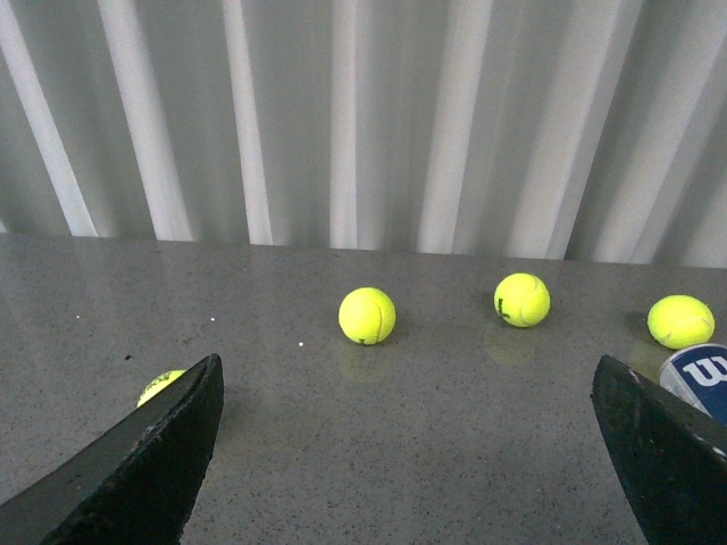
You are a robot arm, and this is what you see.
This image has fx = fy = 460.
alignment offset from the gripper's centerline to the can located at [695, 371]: Right by 29 cm; down by 20 cm.
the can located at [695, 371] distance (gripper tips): 42 cm.
